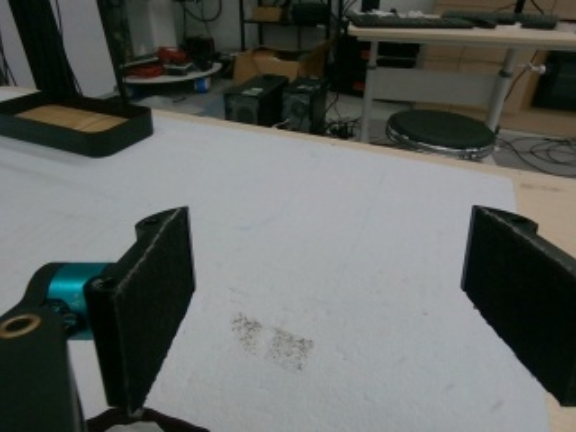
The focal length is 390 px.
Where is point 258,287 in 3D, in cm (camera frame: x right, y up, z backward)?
(-2.0, -4.8, -26.4)

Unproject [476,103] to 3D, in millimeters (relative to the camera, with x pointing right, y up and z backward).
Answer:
(881, 528, -1825)

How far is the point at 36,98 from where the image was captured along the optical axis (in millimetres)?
542

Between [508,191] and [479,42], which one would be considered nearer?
[508,191]

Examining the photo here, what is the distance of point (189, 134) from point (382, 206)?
0.271 meters

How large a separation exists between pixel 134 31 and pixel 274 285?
133.47 inches

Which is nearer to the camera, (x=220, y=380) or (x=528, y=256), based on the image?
(x=528, y=256)

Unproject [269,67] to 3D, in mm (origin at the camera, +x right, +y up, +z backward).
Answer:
(-127, 1003, -2636)

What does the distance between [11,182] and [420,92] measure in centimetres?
181.8

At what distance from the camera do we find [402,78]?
1.844m

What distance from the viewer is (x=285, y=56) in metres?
2.773

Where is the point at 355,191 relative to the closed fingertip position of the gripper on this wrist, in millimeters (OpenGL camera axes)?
(56, 30, -266)

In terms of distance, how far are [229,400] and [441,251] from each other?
19.3 cm

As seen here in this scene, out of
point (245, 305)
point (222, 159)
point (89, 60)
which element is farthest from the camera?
point (89, 60)

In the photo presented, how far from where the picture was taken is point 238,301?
0.253 m

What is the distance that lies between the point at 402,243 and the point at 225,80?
10.684 ft

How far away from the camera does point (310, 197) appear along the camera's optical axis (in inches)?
14.48

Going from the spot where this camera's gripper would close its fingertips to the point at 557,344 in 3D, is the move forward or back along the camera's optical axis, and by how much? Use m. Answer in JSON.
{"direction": "back", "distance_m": 0.040}

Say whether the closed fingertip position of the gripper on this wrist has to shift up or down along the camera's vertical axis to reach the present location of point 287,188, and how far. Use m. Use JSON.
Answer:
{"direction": "up", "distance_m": 0.033}

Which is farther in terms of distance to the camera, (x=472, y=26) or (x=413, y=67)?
(x=413, y=67)

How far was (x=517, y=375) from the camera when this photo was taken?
0.210 m

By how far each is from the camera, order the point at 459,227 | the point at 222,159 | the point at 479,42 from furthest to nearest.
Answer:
the point at 479,42 > the point at 222,159 > the point at 459,227

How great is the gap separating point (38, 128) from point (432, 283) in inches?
17.70

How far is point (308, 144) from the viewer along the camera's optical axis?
0.474 m

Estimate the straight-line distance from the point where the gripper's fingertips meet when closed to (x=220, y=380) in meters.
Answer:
0.129

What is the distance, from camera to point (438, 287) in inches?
10.52

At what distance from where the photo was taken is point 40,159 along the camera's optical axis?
1.411ft
